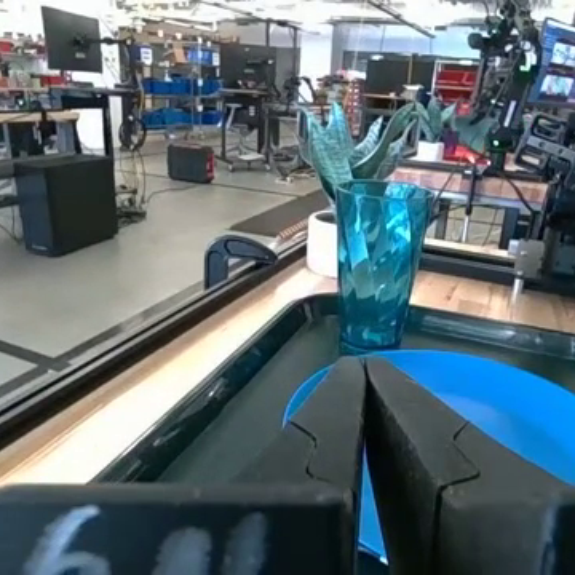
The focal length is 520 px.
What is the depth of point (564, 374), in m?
0.494
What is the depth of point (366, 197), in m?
0.464
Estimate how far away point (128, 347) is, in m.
0.471
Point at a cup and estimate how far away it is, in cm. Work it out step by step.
Pixel: (382, 208)
Opposite edges: (339, 267), (417, 267)
Span in pixels = 417 − 339 = 78 px
True span ≈ 7.5 cm
Depth = focal length × true span / span in pixels = 520 × 7.5 / 78 = 50.0 cm
